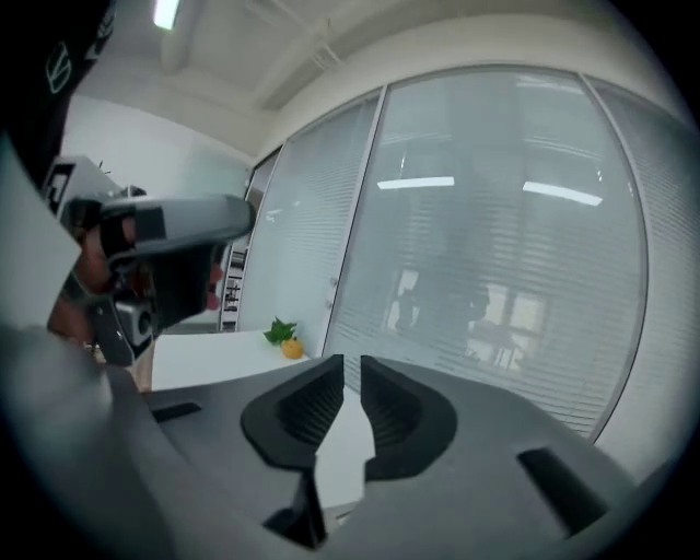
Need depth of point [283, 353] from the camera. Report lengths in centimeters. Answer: I'd estimate 71.6 centimeters.
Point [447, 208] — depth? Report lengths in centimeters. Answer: Its depth is about 48.7 centimeters.
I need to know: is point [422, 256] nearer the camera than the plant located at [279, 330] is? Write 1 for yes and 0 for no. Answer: 1
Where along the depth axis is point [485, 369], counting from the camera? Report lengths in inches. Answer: About 14.3 inches.
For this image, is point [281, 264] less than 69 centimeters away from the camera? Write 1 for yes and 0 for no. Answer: 0
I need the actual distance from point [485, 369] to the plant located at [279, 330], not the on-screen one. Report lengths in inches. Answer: Approximately 34.3 inches.
